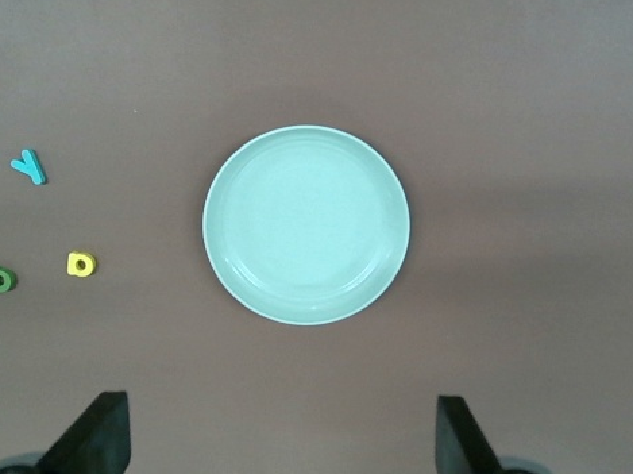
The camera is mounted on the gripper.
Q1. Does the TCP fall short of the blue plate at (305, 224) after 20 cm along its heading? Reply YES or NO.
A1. YES

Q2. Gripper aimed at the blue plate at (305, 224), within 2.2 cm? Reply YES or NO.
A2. YES

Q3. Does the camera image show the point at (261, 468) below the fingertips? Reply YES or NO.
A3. YES

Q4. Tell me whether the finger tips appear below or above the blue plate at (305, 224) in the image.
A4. below

